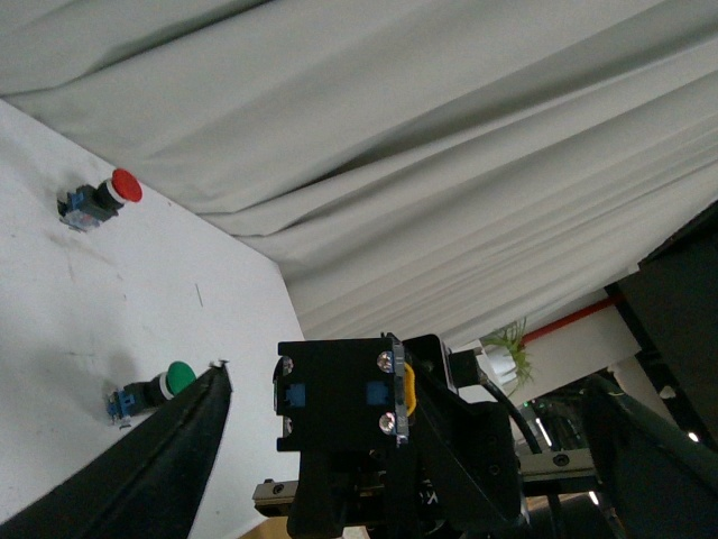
(1) how much behind the surface at (43, 376) is the surface at (101, 145)
a: 178 millimeters b: 124 millimeters
Solution: a
(2) how much behind the surface at (45, 142) is the surface at (292, 249)
a: 449 millimeters b: 837 millimeters
Solution: a
(3) how much behind the surface at (68, 489) is the surface at (536, 179)
a: 928 millimeters b: 612 millimeters
Solution: a
(4) Distance of the surface at (427, 177) from the lens?
a: 836 millimeters b: 2307 millimeters c: 1645 millimeters d: 1172 millimeters
Solution: a
(5) Can you estimate how far the surface at (68, 489) is from the surface at (43, 376)?
a: 369 millimeters b: 242 millimeters c: 159 millimeters d: 104 millimeters
Solution: a
